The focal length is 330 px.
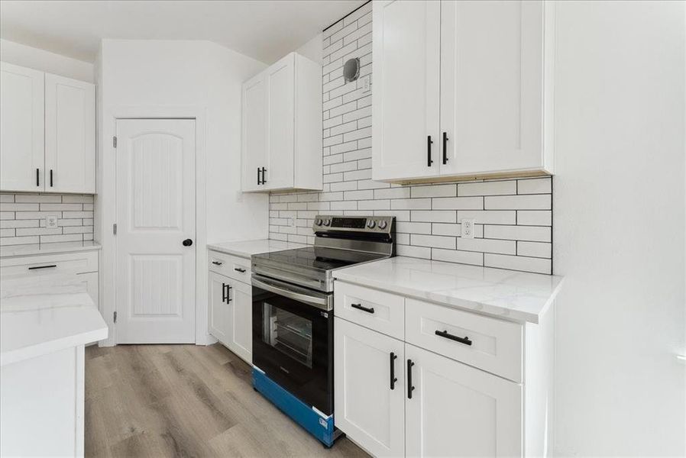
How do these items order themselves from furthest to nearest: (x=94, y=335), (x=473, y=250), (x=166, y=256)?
(x=166, y=256), (x=473, y=250), (x=94, y=335)

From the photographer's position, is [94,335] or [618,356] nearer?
[94,335]

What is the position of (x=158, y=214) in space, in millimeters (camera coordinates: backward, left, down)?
(-2967, 1636, -125)

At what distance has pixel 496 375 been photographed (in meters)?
1.11

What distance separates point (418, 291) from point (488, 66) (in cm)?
99

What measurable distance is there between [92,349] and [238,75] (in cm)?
277

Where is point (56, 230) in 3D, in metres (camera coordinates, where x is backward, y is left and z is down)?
(-3.18, 2.72, 0.02)

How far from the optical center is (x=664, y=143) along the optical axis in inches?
50.4

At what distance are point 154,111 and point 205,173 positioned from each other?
68 centimetres

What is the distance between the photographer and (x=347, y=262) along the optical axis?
192cm

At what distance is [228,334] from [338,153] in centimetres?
167

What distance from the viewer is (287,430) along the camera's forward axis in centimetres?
187

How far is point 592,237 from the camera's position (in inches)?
56.8

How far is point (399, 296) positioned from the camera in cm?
140

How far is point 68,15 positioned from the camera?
8.45 ft

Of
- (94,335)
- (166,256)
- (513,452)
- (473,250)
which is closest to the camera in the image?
(94,335)

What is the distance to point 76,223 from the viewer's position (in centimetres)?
329

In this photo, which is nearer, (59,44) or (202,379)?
(202,379)

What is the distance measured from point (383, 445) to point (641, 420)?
105cm

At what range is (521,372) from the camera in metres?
1.04

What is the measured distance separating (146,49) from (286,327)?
108 inches

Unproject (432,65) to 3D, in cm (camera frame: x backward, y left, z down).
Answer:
(-159, -43, -78)

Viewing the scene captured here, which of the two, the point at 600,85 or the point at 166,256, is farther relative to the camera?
the point at 166,256
